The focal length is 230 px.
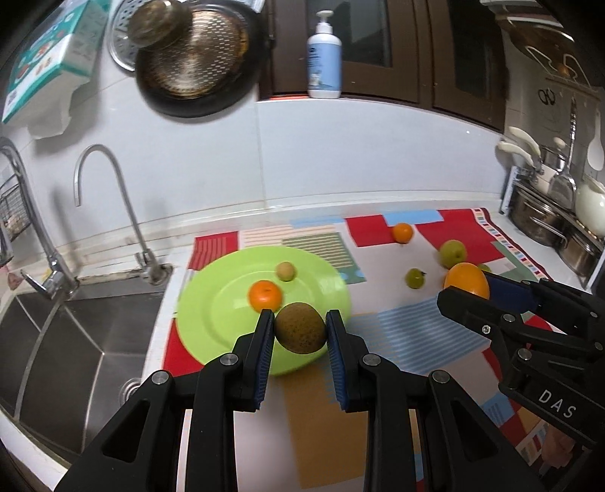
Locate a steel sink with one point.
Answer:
(57, 341)

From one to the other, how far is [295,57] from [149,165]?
349 millimetres

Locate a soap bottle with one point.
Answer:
[324, 53]

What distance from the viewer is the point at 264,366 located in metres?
0.086

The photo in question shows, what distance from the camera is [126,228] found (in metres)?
0.399

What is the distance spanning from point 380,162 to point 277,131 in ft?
0.700

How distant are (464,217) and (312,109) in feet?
1.435

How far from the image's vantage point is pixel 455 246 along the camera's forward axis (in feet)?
1.058

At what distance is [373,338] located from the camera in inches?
9.88

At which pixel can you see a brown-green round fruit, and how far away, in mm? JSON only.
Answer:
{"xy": [300, 327], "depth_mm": 109}

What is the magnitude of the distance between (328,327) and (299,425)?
135 mm

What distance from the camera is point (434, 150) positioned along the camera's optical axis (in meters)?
0.423

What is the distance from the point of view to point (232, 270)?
1.127 feet

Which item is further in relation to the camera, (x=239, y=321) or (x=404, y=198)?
(x=404, y=198)

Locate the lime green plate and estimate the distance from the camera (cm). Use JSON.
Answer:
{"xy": [212, 303], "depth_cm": 29.7}

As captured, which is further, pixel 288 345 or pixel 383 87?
pixel 383 87

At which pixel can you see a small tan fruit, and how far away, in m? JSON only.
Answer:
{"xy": [284, 271], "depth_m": 0.322}

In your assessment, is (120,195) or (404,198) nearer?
(120,195)

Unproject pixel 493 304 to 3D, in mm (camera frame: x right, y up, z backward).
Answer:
(99, -24, -87)

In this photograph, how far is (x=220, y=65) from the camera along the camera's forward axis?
0.240 meters

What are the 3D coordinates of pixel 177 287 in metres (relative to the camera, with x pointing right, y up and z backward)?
(-0.195, -0.049, -0.335)

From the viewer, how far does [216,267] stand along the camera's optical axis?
0.343 metres
